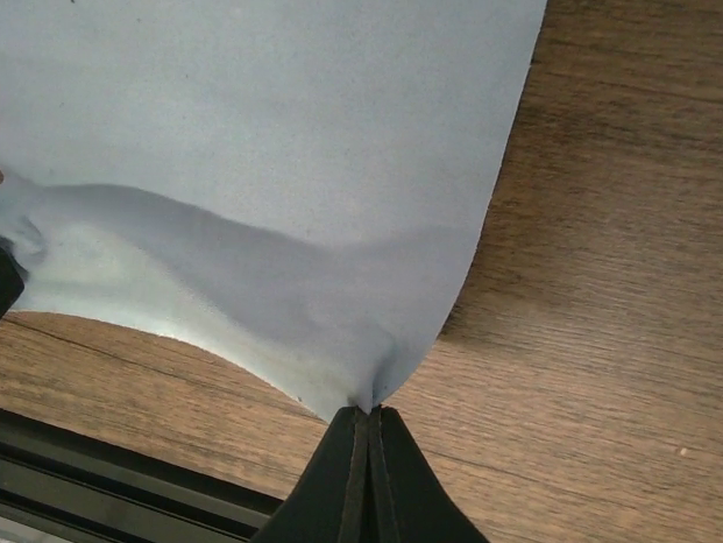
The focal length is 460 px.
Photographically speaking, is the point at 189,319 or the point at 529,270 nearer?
the point at 529,270

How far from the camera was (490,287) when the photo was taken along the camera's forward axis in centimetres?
11.1

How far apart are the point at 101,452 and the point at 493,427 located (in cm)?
14.5

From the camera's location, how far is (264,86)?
0.103 metres

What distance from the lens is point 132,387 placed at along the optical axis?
6.06 inches

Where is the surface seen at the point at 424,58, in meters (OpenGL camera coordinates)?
(0.013, 0.044, -0.094)

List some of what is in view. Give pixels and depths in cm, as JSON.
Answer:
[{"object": "cloth", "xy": [257, 142], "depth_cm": 10.9}]

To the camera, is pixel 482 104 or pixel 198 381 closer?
pixel 482 104

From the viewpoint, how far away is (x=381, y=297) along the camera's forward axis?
0.117 m

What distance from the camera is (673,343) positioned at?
0.106 metres

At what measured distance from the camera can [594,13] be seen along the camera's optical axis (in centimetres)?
8.5

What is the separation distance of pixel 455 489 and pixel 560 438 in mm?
36

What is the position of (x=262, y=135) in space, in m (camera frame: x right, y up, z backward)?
(-0.024, 0.032, -0.108)

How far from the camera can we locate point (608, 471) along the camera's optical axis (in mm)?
123

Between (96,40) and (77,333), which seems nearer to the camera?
(96,40)

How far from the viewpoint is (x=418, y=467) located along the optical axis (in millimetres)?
67

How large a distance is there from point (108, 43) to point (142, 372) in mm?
98

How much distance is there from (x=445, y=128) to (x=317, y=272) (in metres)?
0.047
